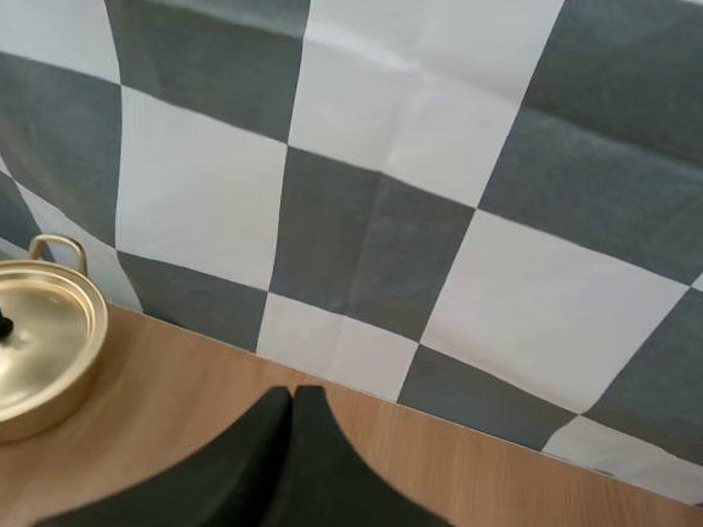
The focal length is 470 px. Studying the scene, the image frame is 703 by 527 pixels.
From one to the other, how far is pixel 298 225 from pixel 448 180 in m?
0.14

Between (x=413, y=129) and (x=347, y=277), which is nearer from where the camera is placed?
(x=413, y=129)

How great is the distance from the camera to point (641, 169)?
11.93 inches

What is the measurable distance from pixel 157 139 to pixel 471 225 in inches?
10.93

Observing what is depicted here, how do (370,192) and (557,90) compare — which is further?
(370,192)

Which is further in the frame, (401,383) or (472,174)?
(401,383)

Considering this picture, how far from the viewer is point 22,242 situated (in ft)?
1.98

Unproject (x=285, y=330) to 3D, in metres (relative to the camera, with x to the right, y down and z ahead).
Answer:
(-0.067, 0.069, 0.483)

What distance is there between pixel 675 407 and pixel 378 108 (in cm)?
33.7

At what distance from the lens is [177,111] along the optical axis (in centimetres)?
39.1

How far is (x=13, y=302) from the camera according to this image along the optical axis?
413 mm

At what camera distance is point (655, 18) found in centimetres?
25.8

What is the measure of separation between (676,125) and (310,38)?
0.789ft

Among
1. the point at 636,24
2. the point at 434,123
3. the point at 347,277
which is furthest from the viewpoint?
the point at 347,277

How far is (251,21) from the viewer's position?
33.6 cm

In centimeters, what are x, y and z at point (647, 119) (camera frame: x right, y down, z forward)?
(17.9, -8.7, 28.4)

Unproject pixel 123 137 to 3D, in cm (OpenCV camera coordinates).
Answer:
(-20.3, -11.2, 41.8)

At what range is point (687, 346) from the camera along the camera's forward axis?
35.0 centimetres

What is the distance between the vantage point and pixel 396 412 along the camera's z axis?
48.1 centimetres

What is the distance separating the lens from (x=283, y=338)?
0.49 metres

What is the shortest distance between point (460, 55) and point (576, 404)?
1.024 ft

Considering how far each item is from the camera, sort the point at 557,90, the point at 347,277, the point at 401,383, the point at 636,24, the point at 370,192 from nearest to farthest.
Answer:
the point at 636,24 → the point at 557,90 → the point at 370,192 → the point at 347,277 → the point at 401,383

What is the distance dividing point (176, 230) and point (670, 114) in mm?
400
